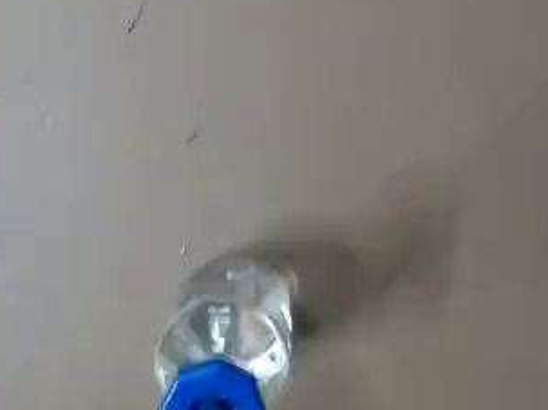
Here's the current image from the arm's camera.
> Is the small bottle located at column 234, row 326 in front of the spot at column 438, row 260, as seen from the camera?
(A) No
(B) Yes
(B) Yes
> How far from the camera would you say the spot at column 263, row 0 is?
(A) 30.9cm
(B) 52.8cm
(C) 18.1cm
(A) 30.9cm
> Determine whether the spot at column 512, row 320 is positioned at a distance of less than 60cm from the camera.
(A) No
(B) Yes
(B) Yes
> does the spot at column 302, row 363 sit further than 20cm away from the lens
(A) No
(B) Yes
(B) Yes
> camera to the spot at column 203, row 248 distance pls
(A) 52.3cm
(B) 33.4cm
(B) 33.4cm
> Depth of the spot at column 33, row 53 from the viewer?
(A) 67.8cm
(B) 31.4cm
(B) 31.4cm
